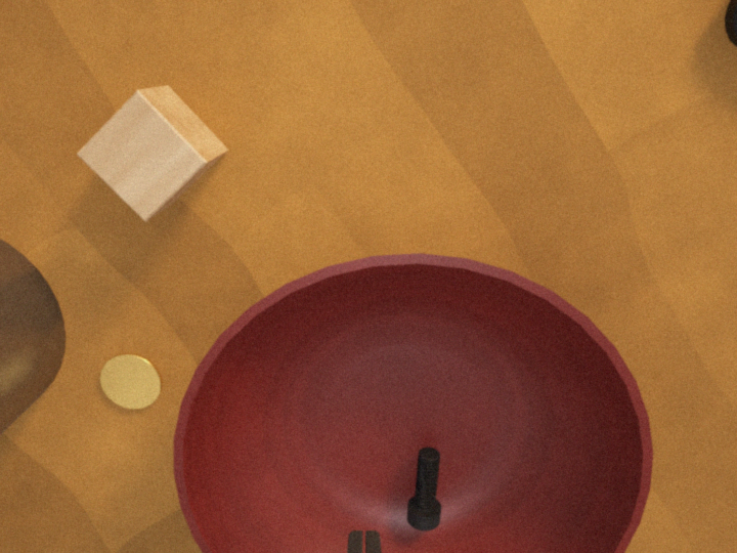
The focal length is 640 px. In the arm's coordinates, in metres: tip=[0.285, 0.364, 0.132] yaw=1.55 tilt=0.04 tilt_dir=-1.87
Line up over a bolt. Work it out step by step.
Bolt: at (425, 493)
Spot straight below the gripper: (374, 355)
Offset right in the picture ≈ 0.019 m
Offset up in the picture ≈ -0.049 m
Picture right, in the arm's axes = (cos(yaw), sin(yaw)) = (cos(1.55), sin(1.55)) = (0.021, 1.000)
Picture up, in the arm's axes = (-sin(yaw), cos(yaw)) = (-1.000, 0.021)
Move = offset right · picture right + offset up · picture up = 0.019 · (0.021, 1.000) + (-0.049) · (-1.000, 0.021) = (0.049, 0.018) m
Goal = tip + move = (0.285, 0.364) + (0.049, 0.018) = (0.334, 0.382) m
Length of the move = √(0.049² + 0.018²) = 0.052 m
Lined up before moving (within 0.02 m)? 0.052 ≥ 0.02, so no
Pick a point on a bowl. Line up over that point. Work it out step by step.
Bowl: at (399, 383)
Spot straight below the gripper: (374, 355)
Offset right in the picture ≈ 0.009 m
Offset up in the picture ≈ -0.010 m
Picture right, in the arm's axes = (cos(yaw), sin(yaw)) = (cos(1.55), sin(1.55)) = (0.021, 1.000)
Picture up, in the arm's axes = (-sin(yaw), cos(yaw)) = (-1.000, 0.021)
Move = offset right · picture right + offset up · picture up = 0.009 · (0.021, 1.000) + (-0.010) · (-1.000, 0.021) = (0.010, 0.009) m
Goal = tip + move = (0.285, 0.364) + (0.010, 0.009) = (0.295, 0.373) m
Length of the move = √(0.010² + 0.009²) = 0.013 m
Lined up before moving (within 0.02 m)? 0.013 < 0.02, so yes
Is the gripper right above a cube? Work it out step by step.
Cube: at (152, 151)
Spot straight below the gripper: (374, 355)
Offset right in the picture ≈ -0.062 m
Offset up in the picture ≈ 0.075 m
Picture right, in the arm's axes = (cos(yaw), sin(yaw)) = (cos(1.55), sin(1.55)) = (0.021, 1.000)
Picture up, in the arm's axes = (-sin(yaw), cos(yaw)) = (-1.000, 0.021)
Move = offset right · picture right + offset up · picture up = -0.062 · (0.021, 1.000) + 0.075 · (-1.000, 0.021) = (-0.076, -0.060) m
Goal = tip + move = (0.285, 0.364) + (-0.076, -0.060) = (0.209, 0.304) m
Length of the move = √((-0.076)² + (-0.060)²) = 0.097 m
Lined up (within 0.02 m)? 0.097 ≥ 0.02, so no
